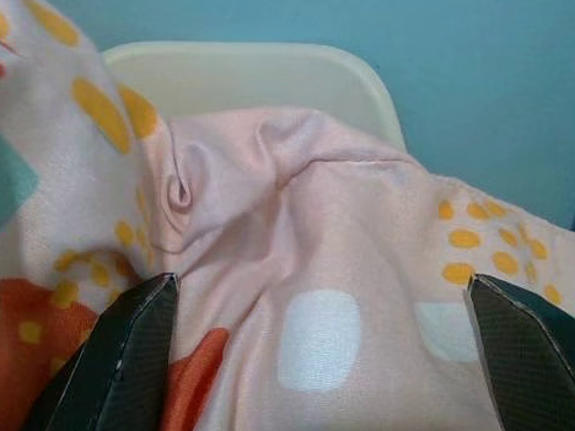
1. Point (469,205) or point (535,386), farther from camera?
point (469,205)
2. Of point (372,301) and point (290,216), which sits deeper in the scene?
point (290,216)
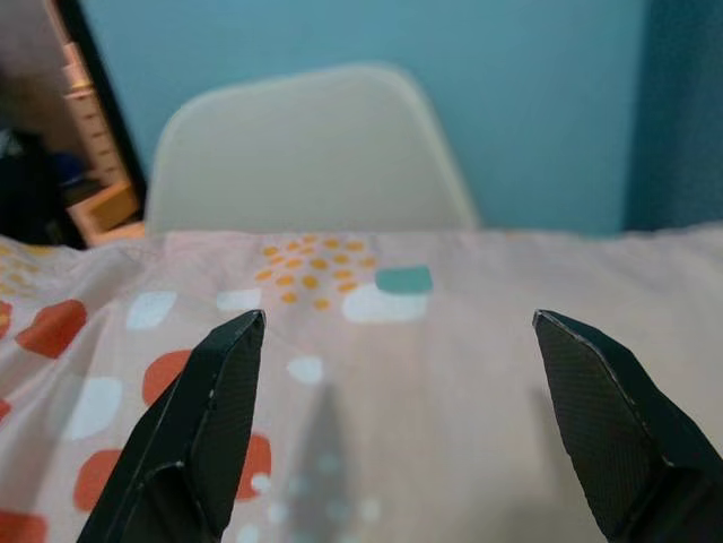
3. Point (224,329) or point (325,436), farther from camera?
point (325,436)
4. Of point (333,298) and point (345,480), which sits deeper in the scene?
point (333,298)
